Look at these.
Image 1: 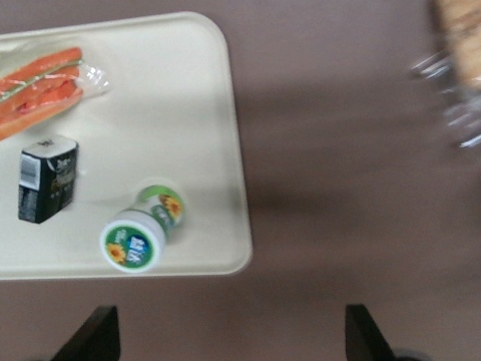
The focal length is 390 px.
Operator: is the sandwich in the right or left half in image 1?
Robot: left
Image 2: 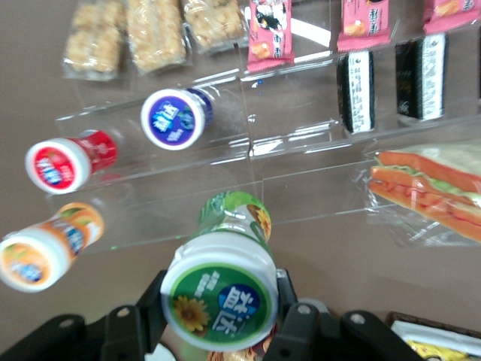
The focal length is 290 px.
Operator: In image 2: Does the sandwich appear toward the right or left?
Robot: right
